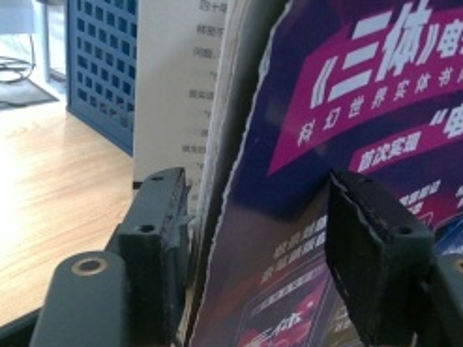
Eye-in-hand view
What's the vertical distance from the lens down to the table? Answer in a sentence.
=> The lens's height over the table is 0.213 meters.
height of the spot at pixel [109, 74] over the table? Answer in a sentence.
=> The spot at pixel [109, 74] is 0.069 meters above the table.
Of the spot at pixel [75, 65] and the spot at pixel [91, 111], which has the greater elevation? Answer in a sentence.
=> Of the spot at pixel [75, 65] and the spot at pixel [91, 111], the spot at pixel [75, 65] is higher.
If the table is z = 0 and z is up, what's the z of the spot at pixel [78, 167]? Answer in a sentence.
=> Measured up from the table, the spot at pixel [78, 167] is at 0.000 meters.
